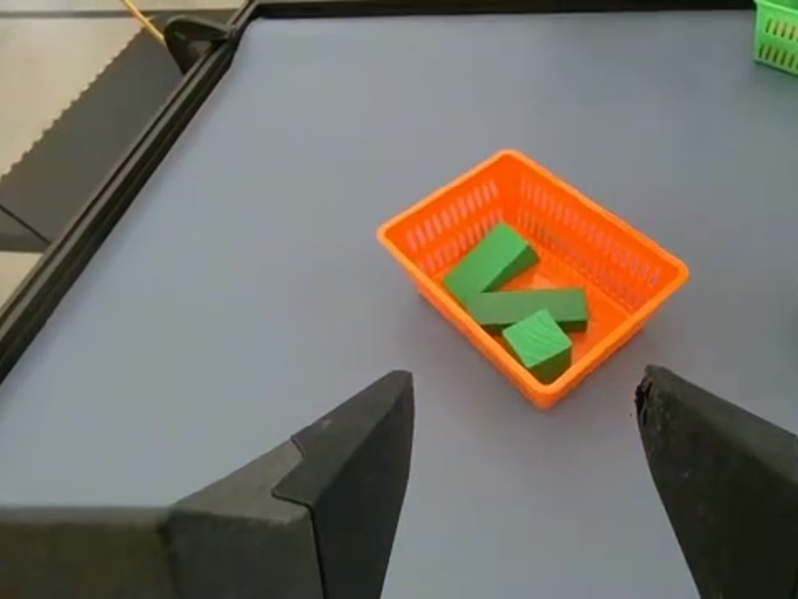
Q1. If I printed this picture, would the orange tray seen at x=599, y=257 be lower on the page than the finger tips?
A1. No.

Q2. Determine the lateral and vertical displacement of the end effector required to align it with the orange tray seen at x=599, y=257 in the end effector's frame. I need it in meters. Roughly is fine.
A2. The sideways and vertical offset from the gripper's axis to the orange tray seen at x=599, y=257 is 0.07 m to the right and 0.03 m down.

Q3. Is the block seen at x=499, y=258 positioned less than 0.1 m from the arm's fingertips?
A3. No.

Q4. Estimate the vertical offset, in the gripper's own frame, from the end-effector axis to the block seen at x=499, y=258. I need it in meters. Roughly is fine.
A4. The gripper's vertical error to the block seen at x=499, y=258, expressed in its own frame, is 0.04 m down.

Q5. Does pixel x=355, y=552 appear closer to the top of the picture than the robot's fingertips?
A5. No.

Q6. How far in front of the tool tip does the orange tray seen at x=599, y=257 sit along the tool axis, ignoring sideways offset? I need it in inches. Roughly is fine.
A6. I'd say 9 in.

